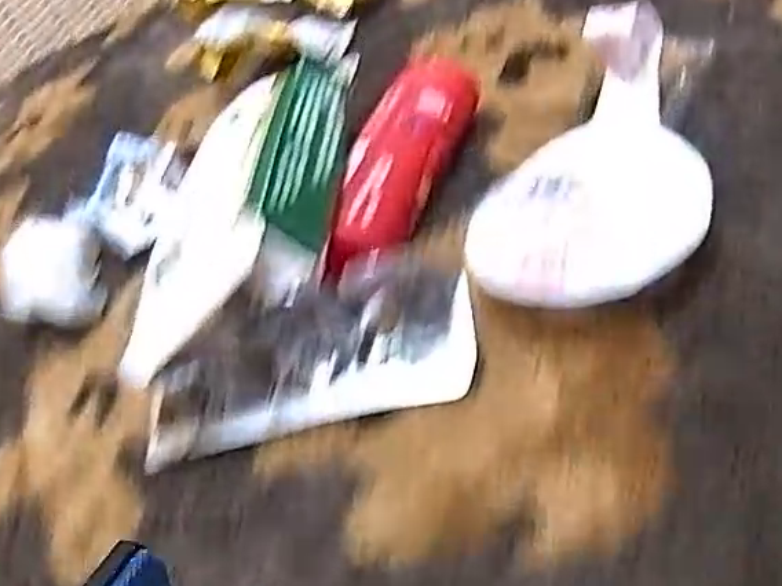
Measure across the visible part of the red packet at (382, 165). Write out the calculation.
Actual size ≈ 3.2 cm
Edges: (350, 148), (433, 192)
Size in the image = √((433 - 350)² + (192 - 148)²) = 94 px
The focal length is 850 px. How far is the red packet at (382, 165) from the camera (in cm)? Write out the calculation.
Distance = focal length · actual size / size in the image = 850 · 3.2 / 94 = 28.9 cm
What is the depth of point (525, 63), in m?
0.333
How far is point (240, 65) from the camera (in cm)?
39.0
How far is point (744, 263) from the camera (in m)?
0.224
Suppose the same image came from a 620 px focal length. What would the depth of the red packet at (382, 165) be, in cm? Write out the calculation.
Distance = focal length · actual size / size in the image = 620 · 3.2 / 94 = 21.1 cm
